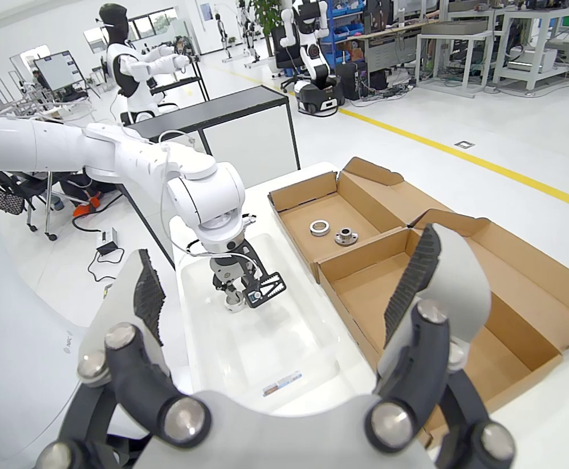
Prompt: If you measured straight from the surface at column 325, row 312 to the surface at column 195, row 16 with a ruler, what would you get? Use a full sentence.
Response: Taking depth into account, the surface at column 325, row 312 and the surface at column 195, row 16 are 260.6 in apart.

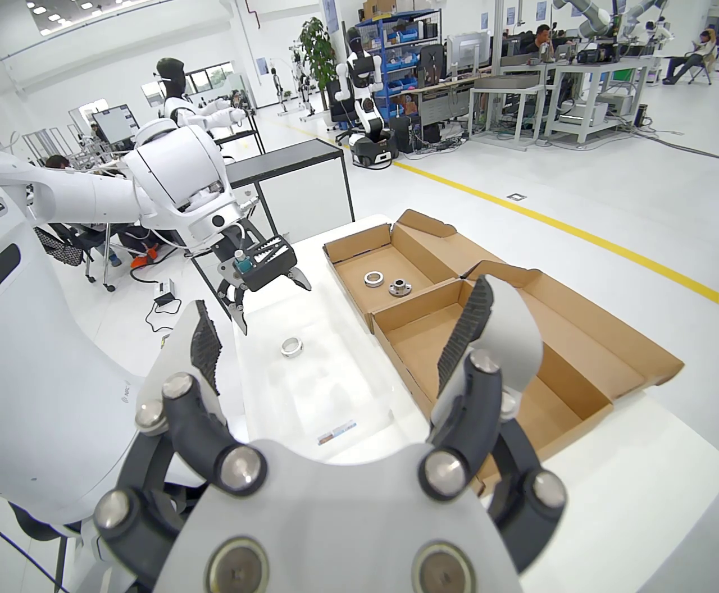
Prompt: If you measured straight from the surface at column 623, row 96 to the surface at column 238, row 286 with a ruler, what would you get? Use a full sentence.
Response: Taking depth into account, the surface at column 623, row 96 and the surface at column 238, row 286 are 208.1 in apart.

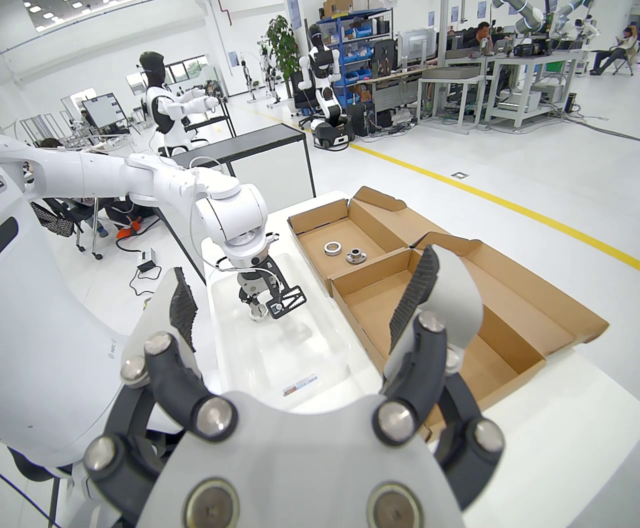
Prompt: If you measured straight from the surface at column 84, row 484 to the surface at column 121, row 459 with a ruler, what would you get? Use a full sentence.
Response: Taking depth into account, the surface at column 84, row 484 and the surface at column 121, row 459 are 20.8 in apart.

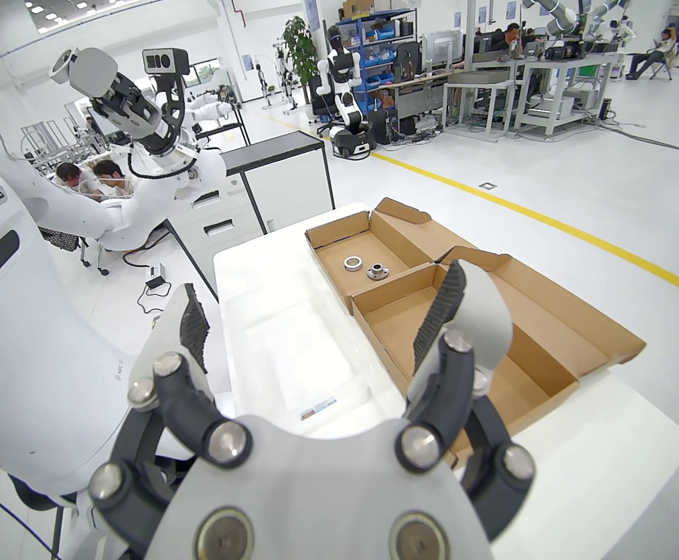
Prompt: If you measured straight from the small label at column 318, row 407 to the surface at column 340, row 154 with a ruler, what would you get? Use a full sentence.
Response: Taking depth into account, the small label at column 318, row 407 and the surface at column 340, row 154 are 155.1 in apart.

